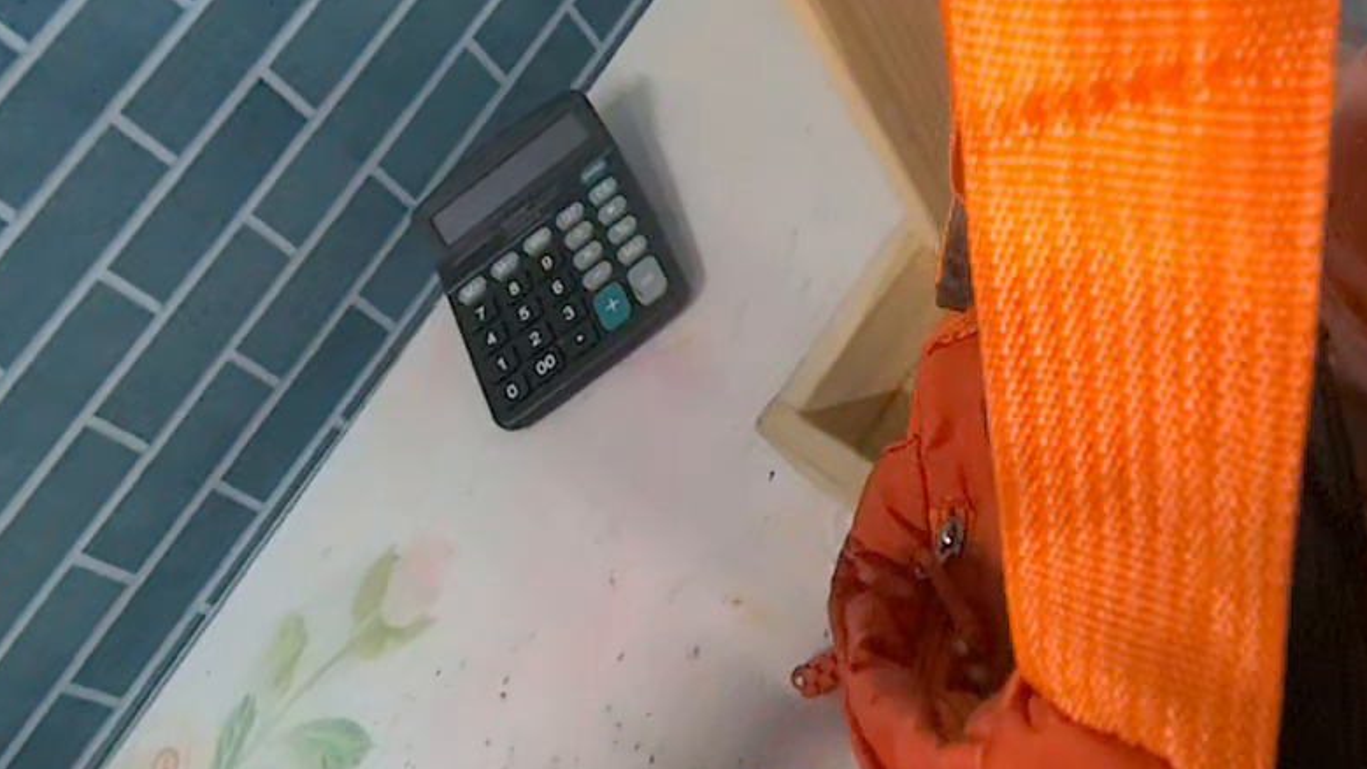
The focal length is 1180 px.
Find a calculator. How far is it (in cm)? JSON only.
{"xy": [560, 273], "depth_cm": 60.6}
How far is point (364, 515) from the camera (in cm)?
61.5
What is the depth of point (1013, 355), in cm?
12.2
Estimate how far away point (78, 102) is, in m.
0.556
